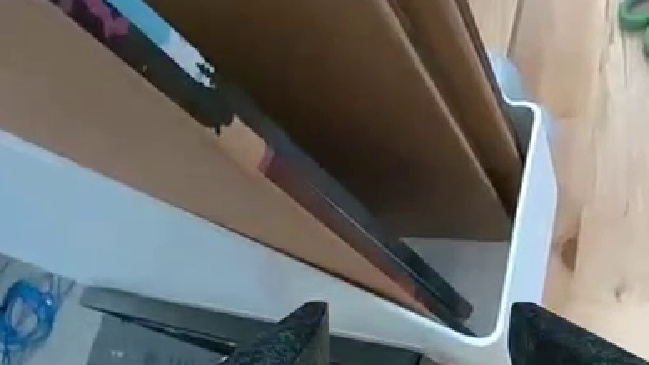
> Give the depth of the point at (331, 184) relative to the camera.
12.1 centimetres
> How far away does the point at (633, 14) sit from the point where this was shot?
41.9 centimetres
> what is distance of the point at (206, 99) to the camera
8.5 centimetres
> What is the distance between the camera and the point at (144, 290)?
26.8 centimetres
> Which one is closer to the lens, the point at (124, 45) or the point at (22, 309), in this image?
the point at (124, 45)
